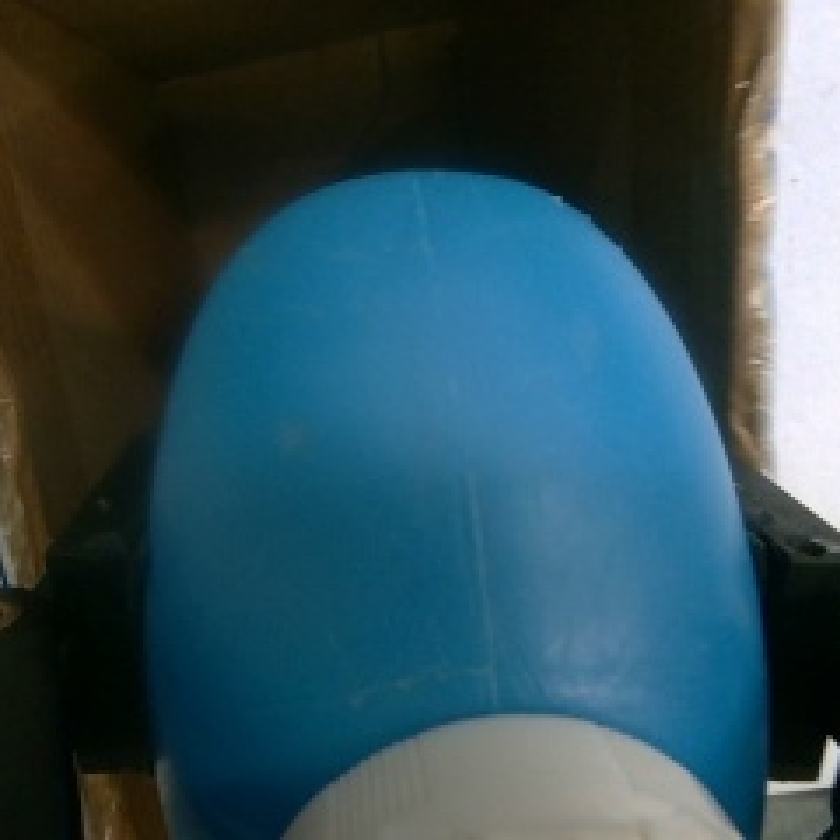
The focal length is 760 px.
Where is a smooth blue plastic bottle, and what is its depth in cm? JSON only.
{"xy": [449, 533], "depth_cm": 6.6}
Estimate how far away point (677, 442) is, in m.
0.073
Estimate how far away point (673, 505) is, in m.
0.070
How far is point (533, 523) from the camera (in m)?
0.066
